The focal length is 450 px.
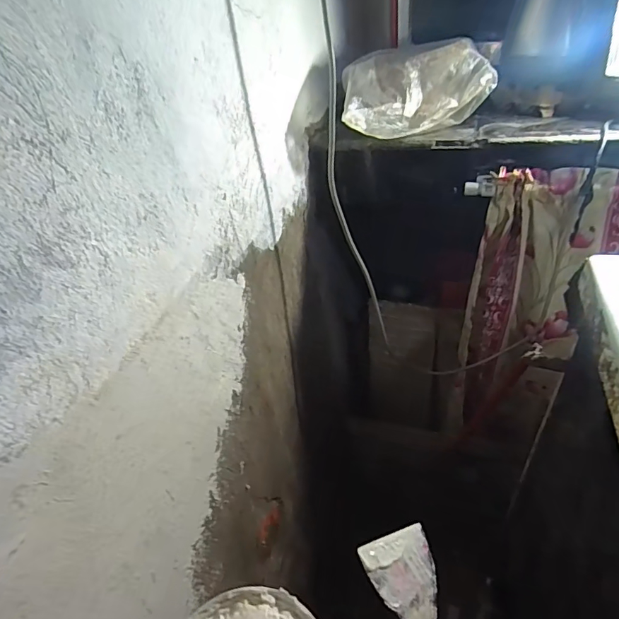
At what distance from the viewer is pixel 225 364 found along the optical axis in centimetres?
59.3

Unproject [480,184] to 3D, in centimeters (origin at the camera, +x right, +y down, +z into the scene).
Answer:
(27.7, -20.2, 72.3)

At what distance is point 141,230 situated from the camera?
1.404 feet

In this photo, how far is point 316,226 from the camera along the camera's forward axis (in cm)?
89.1

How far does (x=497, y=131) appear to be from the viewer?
2.393 ft

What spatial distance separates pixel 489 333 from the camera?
33.87 inches

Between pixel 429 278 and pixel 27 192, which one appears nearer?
pixel 27 192

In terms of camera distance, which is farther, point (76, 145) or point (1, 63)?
point (76, 145)

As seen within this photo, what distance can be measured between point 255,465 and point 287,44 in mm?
655

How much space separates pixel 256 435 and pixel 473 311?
1.539 ft

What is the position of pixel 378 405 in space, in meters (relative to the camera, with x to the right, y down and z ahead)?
(0.171, 0.240, 1.109)

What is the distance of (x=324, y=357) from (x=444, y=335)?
29.4cm

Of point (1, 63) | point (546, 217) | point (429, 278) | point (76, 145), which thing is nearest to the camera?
point (1, 63)

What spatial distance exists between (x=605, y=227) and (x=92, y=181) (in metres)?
0.726

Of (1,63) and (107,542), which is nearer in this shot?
(1,63)

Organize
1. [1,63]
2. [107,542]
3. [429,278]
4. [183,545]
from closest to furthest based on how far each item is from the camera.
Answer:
[1,63] < [107,542] < [183,545] < [429,278]

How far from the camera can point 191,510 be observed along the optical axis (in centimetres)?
55.1

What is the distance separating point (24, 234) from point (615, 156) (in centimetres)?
74.1

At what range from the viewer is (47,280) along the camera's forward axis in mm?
336

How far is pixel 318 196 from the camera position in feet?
2.815

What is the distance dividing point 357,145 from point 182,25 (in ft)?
1.293

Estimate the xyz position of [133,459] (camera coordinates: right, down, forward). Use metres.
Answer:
(-0.174, 0.148, 0.439)

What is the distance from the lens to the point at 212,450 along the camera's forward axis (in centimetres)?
58.9
